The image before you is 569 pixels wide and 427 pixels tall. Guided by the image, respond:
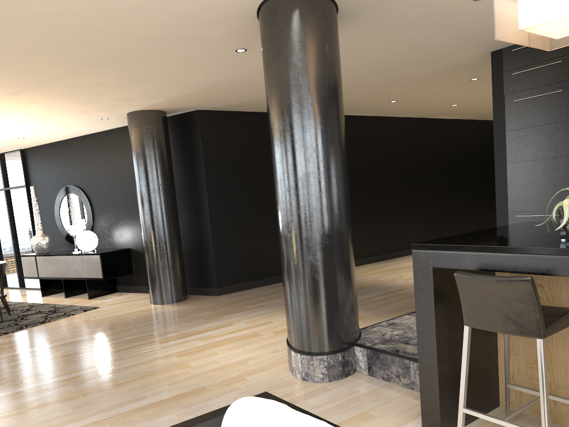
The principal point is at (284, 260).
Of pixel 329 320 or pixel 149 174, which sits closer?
pixel 329 320

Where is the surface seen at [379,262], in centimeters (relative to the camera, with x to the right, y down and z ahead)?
(179, 4, 928)

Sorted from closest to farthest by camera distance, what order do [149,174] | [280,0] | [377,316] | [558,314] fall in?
[558,314] < [280,0] < [377,316] < [149,174]

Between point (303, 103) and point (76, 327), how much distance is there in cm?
434

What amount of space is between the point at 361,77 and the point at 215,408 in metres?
4.39

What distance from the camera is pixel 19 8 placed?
318 cm

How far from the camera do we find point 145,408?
3.43m

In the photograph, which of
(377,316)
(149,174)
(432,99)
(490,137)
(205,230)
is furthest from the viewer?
(490,137)

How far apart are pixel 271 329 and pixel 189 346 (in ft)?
2.88

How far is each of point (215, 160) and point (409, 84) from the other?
9.60 ft

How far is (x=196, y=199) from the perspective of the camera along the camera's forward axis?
288 inches

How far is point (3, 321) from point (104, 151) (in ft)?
10.3

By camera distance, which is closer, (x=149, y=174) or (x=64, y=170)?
(x=149, y=174)

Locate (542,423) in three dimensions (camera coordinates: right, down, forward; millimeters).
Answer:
(1110, 700, 2109)

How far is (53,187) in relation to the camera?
9.07 m

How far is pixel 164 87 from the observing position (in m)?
5.58

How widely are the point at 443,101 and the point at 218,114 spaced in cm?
382

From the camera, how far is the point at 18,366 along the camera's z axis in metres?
4.72

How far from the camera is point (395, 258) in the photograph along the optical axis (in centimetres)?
967

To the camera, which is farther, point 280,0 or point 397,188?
point 397,188

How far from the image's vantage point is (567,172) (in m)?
4.85

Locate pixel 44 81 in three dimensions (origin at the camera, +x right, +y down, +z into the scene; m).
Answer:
(-2.40, -1.79, 4.92)

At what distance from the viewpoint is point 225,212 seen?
24.3 ft
